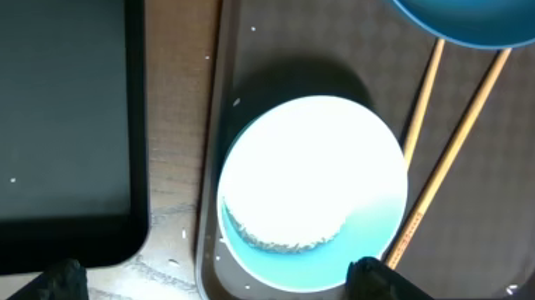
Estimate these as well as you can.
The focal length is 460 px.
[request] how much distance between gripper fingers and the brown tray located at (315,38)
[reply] 23.8 cm
